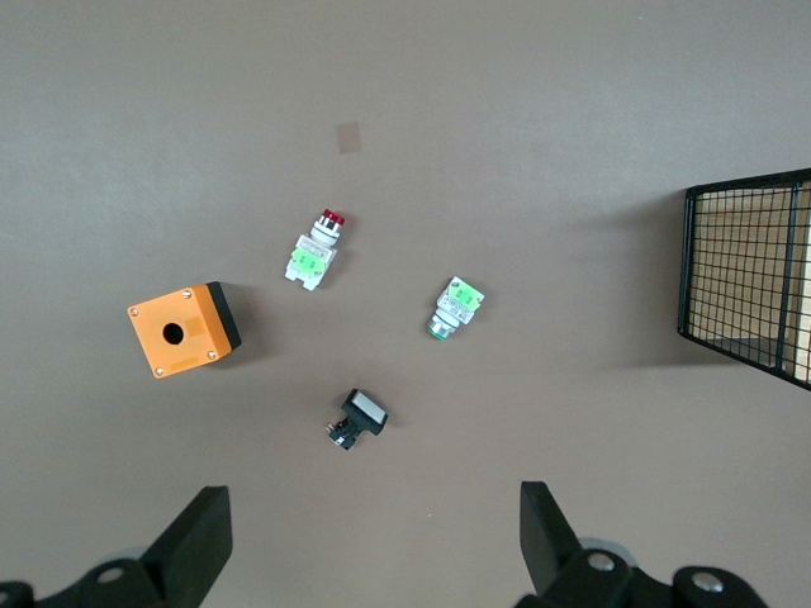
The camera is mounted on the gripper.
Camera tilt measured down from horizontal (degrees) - 80 deg
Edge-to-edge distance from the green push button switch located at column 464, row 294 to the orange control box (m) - 0.229 m
